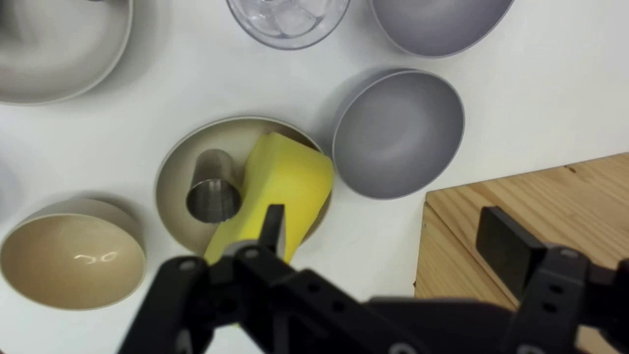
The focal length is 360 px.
Q: In the wrist camera's frame, what's the left/right, up/down and forward/back translation from the metal tumbler at 213,199 to the gray bowl at 398,133?
A: 23.6 cm to the right, 8.8 cm up, 9.7 cm forward
Q: With respect to the picture, does the beige plate at 230,134 head down or up to reach the shallow tan bowl at 72,261?
A: down
Q: Looking through the camera, how would the yellow sponge at 289,170 have to move, left/right, up/down and forward/back, to end up at the metal tumbler at 213,199?
A: 9.1 cm to the left, 3.3 cm down, 5.2 cm forward
Q: If the robot picked up the shallow tan bowl at 72,261, would it need to carry it left or right to reach the yellow sponge?
A: right
Q: In relation to the gray bowl at 398,133, is the beige plate at 230,134 right or left in the image?
A: left
Q: In the robot's view, is the gray bowl at 398,133 narrower than 40 cm? (yes/no)
A: yes
